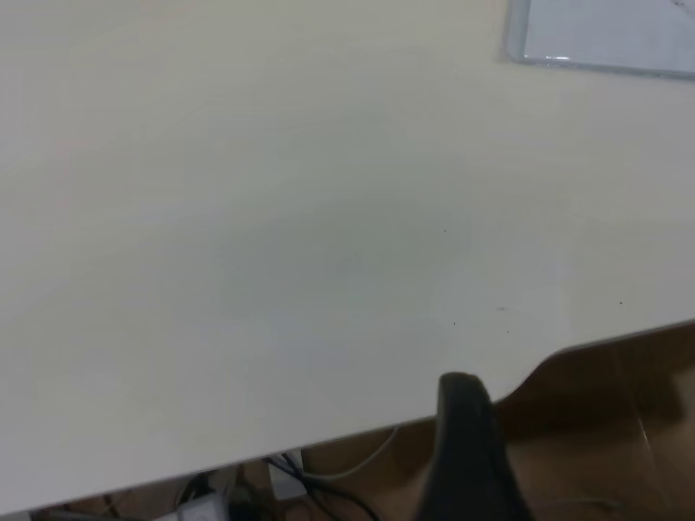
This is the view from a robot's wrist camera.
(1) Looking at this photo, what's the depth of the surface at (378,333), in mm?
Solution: 461 millimetres.
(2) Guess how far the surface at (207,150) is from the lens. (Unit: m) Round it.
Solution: 0.52 metres.
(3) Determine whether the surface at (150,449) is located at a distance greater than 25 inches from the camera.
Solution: No.
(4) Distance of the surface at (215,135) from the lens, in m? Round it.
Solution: 0.52 metres.
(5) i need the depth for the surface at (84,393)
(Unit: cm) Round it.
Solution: 46 centimetres.
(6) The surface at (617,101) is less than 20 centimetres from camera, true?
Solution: No.
